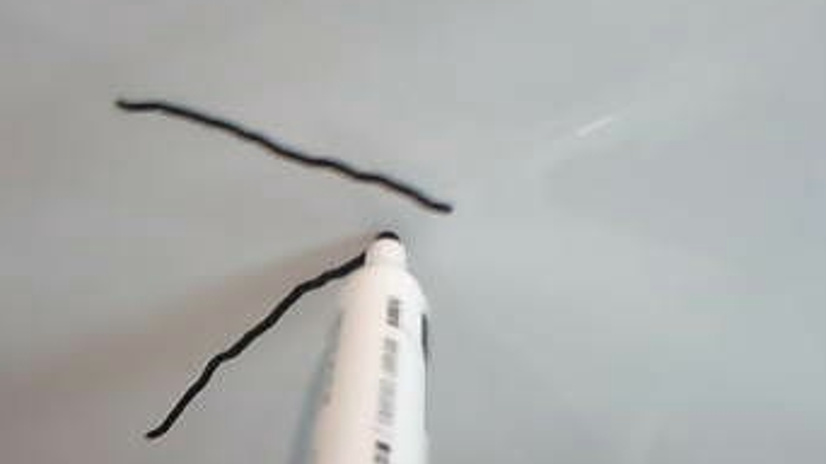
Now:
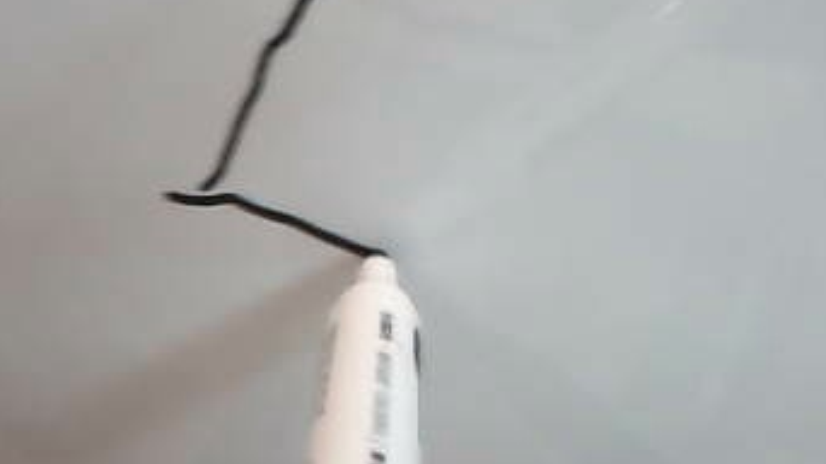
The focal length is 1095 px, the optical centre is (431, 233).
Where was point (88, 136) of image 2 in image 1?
[65, 378]
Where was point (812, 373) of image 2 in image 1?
out of view
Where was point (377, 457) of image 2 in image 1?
moved
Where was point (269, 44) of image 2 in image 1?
[224, 358]
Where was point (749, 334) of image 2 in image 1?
out of view
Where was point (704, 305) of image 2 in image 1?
out of view
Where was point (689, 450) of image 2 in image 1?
out of view
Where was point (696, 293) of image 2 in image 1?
out of view
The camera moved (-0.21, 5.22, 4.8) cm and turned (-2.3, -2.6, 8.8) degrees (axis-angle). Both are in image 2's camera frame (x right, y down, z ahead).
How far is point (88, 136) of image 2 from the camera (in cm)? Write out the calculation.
Match in image 1: (65, 378)
Lens distortion: small
Corrected for the turn = (65, 378) rotated by (2.3, 2.6, -8.8) degrees = (144, 381)
Parallax in y = 381 − 136 = 245 px
Pixels from centre = 381 − 233 = 148 px
Depth = (focal length × move down − pixels from centre × move ahead) ÷ parallax = (1095 × 5.22 − 148 × 4.8) ÷ 245 = (5715.9 − 710.4) ÷ 245 = 5005.5 ÷ 245 = 20.4 cm
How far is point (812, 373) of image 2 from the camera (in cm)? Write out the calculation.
Match in image 1: out of view, so can't triangulate
Depth by eye ≈ 17.0 cm
